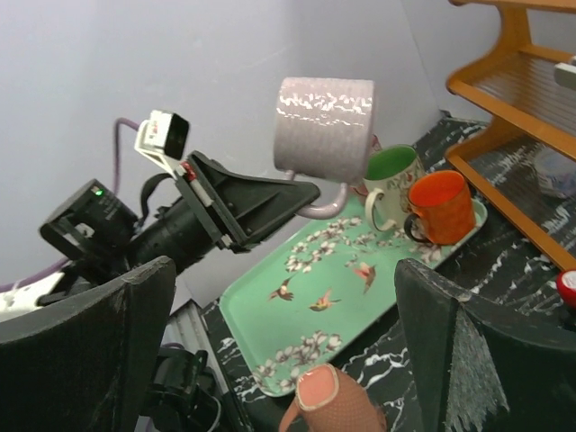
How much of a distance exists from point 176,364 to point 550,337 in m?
0.520

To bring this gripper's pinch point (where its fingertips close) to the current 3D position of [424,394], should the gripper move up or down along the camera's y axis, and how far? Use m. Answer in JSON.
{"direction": "down", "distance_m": 0.034}

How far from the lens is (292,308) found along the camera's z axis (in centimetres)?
66.9

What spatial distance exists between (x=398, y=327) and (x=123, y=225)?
381mm

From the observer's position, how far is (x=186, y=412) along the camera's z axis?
1.642 ft

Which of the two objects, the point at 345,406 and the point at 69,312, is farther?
the point at 345,406

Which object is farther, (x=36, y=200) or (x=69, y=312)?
(x=36, y=200)

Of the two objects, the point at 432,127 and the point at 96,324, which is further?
the point at 432,127

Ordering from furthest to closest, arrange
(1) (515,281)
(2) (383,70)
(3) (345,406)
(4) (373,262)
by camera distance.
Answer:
(2) (383,70) > (4) (373,262) > (1) (515,281) > (3) (345,406)

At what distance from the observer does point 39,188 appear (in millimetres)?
663

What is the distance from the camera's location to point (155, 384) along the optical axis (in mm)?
489

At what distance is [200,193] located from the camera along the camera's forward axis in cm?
35.4

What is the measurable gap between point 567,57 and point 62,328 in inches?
26.67

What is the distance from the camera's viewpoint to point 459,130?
83.4cm

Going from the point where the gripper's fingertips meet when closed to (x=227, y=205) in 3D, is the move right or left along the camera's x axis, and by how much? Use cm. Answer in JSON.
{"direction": "left", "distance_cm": 5.3}

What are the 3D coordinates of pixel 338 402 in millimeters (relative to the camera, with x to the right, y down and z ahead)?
(52, 191, 393)

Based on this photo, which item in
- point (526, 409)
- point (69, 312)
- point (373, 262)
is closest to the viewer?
point (526, 409)

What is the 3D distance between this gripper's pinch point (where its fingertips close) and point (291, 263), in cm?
62.1

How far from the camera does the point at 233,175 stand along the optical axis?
355 millimetres

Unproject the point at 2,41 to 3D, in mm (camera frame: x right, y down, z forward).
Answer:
(-419, -256, 588)

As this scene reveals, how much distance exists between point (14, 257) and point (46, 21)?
15.28 inches

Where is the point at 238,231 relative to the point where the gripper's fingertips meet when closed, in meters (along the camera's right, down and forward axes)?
(-0.041, -0.005, 0.196)

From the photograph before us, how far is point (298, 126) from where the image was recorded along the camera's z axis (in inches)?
13.34

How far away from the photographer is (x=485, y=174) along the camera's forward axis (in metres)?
0.683

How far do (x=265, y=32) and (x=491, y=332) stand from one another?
75.6 cm

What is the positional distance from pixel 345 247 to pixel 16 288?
0.495m

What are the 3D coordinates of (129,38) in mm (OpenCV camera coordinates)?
(-259, -291, 648)
